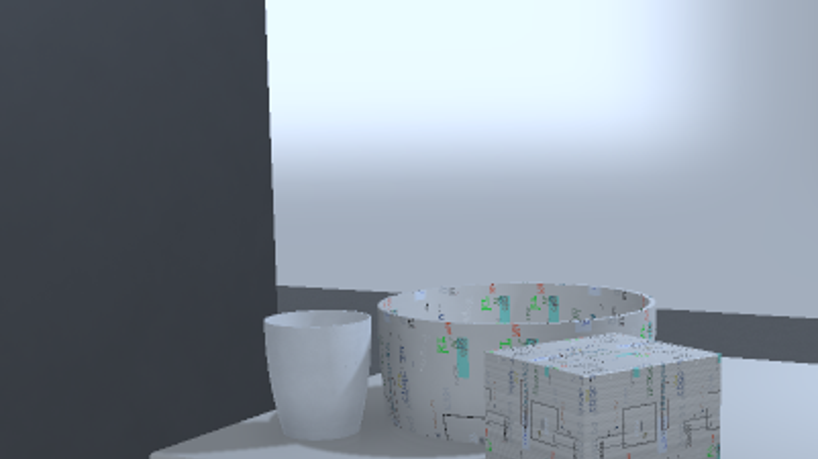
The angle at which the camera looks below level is 5°.
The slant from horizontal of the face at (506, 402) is 90°.
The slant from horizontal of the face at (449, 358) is 89°.
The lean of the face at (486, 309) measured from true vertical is 1°.
